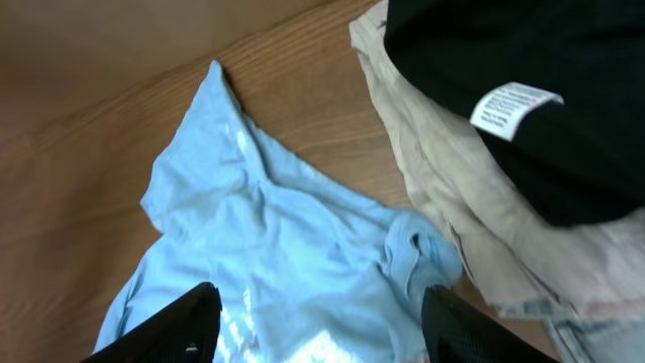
<question>Is the surface at (506,55) more distant from the camera than 330 mm?</question>
<answer>no</answer>
<question>I'd like to know the distance between the surface at (506,55) and the surface at (280,25).</question>
<answer>I'd say 264 mm.</answer>
<question>Depth reading at the surface at (568,233)?</question>
<answer>It's roughly 156 mm from the lens.</answer>
<question>What is the depth value of the surface at (470,178)?</question>
<answer>Roughly 186 mm.</answer>
<question>Quick check: how far is the surface at (470,178) from the surface at (293,194)?</question>
<answer>They're about 172 mm apart.</answer>
<question>Estimate depth: the surface at (280,25).</question>
<answer>I'd estimate 364 mm.</answer>
<question>Between the surface at (142,13) and the surface at (640,223), how far is it?</question>
<answer>Just about 407 mm.</answer>
<question>Under 400 mm from the camera, the surface at (142,13)?</question>
<answer>yes</answer>
